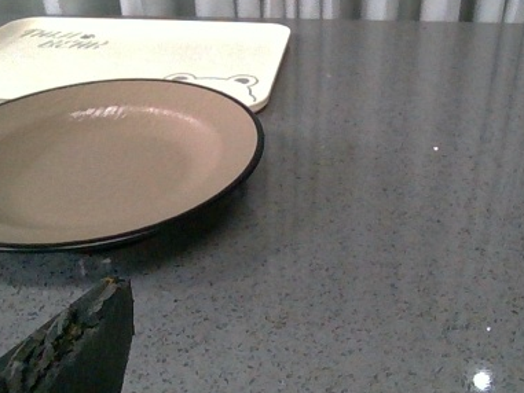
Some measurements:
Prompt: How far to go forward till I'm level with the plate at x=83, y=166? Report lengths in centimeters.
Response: 26.4

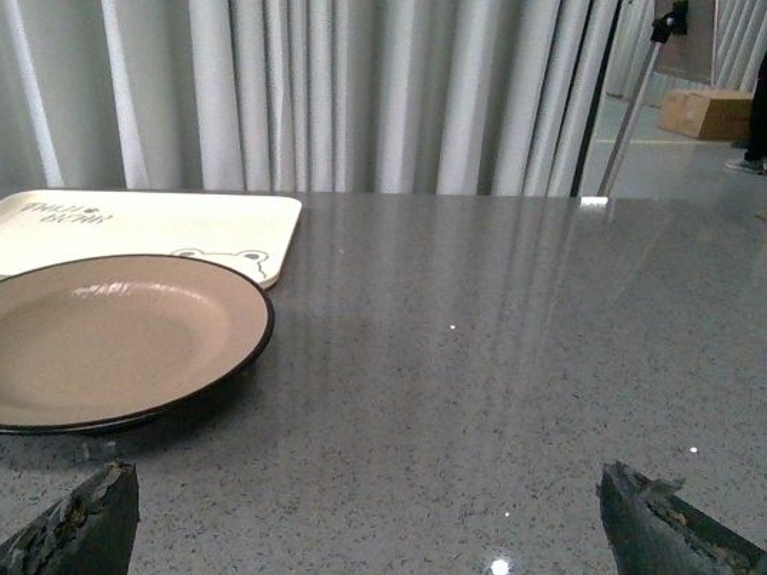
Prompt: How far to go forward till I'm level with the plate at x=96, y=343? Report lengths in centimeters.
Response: 26.7

